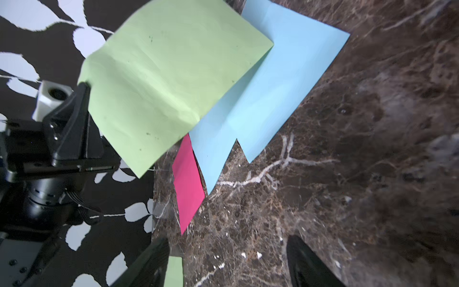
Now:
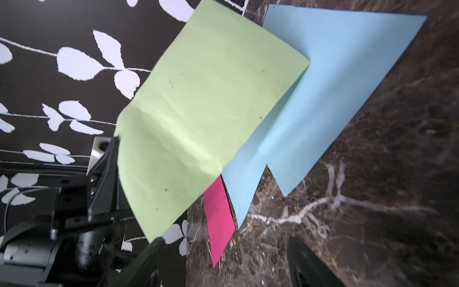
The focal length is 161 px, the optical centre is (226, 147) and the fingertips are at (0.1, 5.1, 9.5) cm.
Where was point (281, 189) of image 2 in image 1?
[246, 157]
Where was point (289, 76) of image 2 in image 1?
[255, 53]
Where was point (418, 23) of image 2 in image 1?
[346, 37]
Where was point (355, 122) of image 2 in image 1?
[304, 104]
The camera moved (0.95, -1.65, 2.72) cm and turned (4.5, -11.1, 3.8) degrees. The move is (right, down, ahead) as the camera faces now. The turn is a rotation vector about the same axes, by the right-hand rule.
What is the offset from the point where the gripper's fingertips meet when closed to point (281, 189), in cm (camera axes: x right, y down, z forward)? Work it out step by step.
Same point in image 1: (246, 157)
Lens distortion: small, but non-square pixels can throw off triangulation
Depth by eye ≈ 17.8 cm
Right of the camera ≈ 6.0 cm
Down from the camera ≈ 4.3 cm
Offset = (right, down, depth) - fingertips = (6.0, 4.3, 17.8) - (0.1, 5.1, 9.5) = (5.9, -0.8, 8.3) cm
Would the fingertips close on that exact spot? no
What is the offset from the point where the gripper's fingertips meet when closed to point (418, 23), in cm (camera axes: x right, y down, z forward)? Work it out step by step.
Same point in image 1: (346, 37)
Lens distortion: small
Corrected for the turn = (346, 37) rotated by (-4.5, 11.1, -3.8) degrees = (385, 28)
Parallax in x = 385 - 418 = -33 px
Pixels from centre = 385 - 226 = 159 px
Depth = (focal length * move right - pixels from centre * move ahead) / parallax = (161 * 0.95 - 159 * 2.72) / (-33) = (152.95 - 432.48) / (-33) = -279.53 / (-33) = 8.5 cm
Right of the camera ≈ 10.2 cm
Down from the camera ≈ -6.1 cm
Offset = (right, down, depth) - fingertips = (10.2, -6.1, 8.5) - (0.1, 5.1, 9.5) = (10.1, -11.2, -1.0) cm
Would the fingertips close on that exact spot? no
